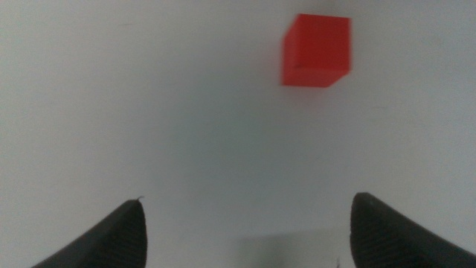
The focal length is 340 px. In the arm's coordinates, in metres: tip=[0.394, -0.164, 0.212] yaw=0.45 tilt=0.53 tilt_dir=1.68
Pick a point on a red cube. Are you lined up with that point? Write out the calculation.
Red cube: at (316, 53)
Going straight down, the gripper lands at: (202, 196)
Offset right in the image: about 0.095 m
Offset up in the image: about 0.121 m
Image right, in the arm's axes = (cos(yaw), sin(yaw)) = (cos(0.45), sin(0.45)) = (0.900, 0.435)
Image up, in the arm's axes = (-sin(yaw), cos(yaw)) = (-0.435, 0.900)
Move = offset right * image right + offset up * image up = 0.095 * (0.900, 0.435) + 0.121 * (-0.435, 0.900) = (0.033, 0.150) m
Goal = tip + move = (0.394, -0.164) + (0.033, 0.150) = (0.427, -0.014) m
Distance to move = sqrt(0.033^2 + 0.150^2) = 0.154 m
Lined up (within 0.02 m)? 0.154 >= 0.02, so no
